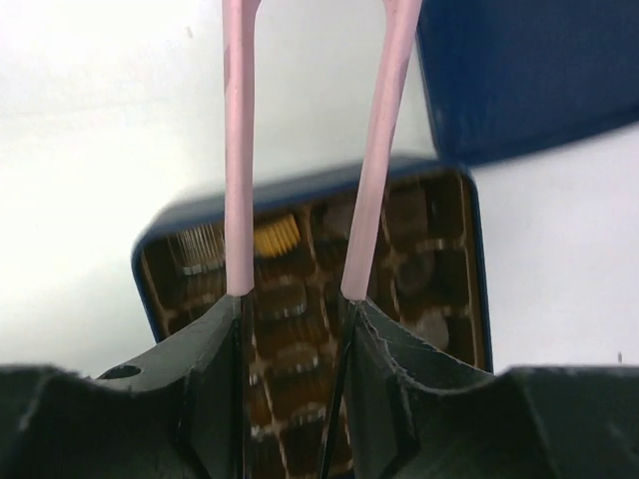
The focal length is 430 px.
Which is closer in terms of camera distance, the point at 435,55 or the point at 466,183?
the point at 466,183

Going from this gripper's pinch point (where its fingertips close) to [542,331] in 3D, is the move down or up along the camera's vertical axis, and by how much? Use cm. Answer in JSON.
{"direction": "down", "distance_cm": 5.3}

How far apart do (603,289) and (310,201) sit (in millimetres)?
255

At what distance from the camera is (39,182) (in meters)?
0.24

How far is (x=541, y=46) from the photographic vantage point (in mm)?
276

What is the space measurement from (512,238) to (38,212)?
1.005 ft

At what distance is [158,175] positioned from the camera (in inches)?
9.90

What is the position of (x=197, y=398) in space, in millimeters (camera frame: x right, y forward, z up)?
(-19, 65, -24)

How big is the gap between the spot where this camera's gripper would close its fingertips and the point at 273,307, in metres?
0.09

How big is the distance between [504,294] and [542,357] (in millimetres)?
67

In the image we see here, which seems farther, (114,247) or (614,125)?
(614,125)

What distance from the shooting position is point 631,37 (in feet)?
0.94

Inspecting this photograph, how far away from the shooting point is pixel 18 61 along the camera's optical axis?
8.77 inches

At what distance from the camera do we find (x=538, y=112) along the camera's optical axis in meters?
0.29

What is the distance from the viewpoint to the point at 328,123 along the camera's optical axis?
263mm

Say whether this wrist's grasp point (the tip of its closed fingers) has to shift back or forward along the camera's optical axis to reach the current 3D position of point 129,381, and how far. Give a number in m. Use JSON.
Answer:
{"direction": "back", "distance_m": 0.087}

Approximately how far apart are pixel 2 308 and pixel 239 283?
22.6 cm

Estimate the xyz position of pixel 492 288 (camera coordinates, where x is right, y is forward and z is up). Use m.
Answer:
(0.124, 0.315, -0.036)

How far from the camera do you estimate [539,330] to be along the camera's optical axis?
1.091ft

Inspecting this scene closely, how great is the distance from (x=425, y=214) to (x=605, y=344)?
0.22m

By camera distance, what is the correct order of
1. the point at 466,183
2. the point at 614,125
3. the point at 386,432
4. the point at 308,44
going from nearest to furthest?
1. the point at 386,432
2. the point at 466,183
3. the point at 308,44
4. the point at 614,125

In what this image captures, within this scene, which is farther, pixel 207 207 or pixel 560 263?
pixel 560 263

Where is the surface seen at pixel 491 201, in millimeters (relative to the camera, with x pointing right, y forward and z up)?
(116, 297, 26)

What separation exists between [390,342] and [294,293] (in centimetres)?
14.9

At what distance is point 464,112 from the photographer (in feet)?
0.91

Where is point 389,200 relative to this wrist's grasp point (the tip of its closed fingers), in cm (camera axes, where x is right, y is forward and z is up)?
(4.5, 8.1, 3.8)

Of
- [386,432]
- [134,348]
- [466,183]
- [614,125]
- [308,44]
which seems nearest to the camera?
[386,432]
